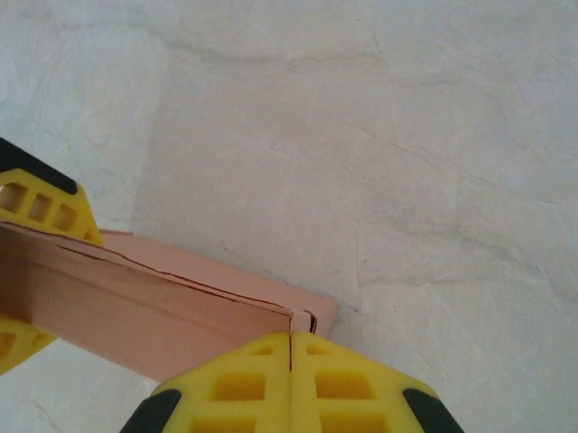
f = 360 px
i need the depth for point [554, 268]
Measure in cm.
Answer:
21.2 centimetres
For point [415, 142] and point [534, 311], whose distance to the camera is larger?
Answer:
point [415, 142]
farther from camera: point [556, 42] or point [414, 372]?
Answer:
point [556, 42]
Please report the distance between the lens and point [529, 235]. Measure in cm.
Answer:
21.9 centimetres
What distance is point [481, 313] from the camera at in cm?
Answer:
21.2 centimetres
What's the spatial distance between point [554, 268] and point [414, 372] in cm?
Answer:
10.6 centimetres
